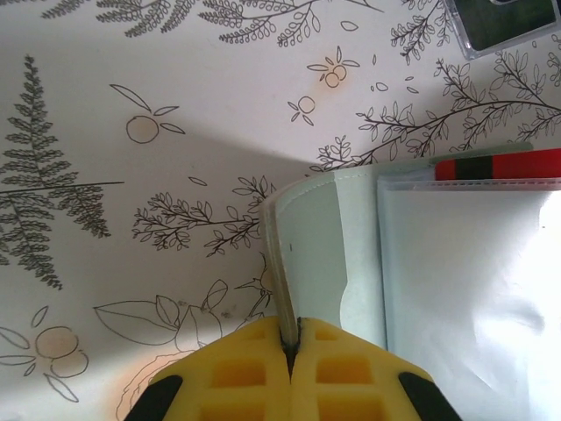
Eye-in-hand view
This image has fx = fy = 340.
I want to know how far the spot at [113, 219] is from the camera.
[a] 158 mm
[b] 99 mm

b

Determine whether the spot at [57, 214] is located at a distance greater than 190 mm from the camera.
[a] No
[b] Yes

a

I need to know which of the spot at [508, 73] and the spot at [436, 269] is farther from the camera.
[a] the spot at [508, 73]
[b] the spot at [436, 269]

a

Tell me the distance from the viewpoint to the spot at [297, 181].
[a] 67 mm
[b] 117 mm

b

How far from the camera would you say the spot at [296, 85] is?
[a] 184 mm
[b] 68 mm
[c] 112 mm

c

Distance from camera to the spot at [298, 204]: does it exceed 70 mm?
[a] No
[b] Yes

b

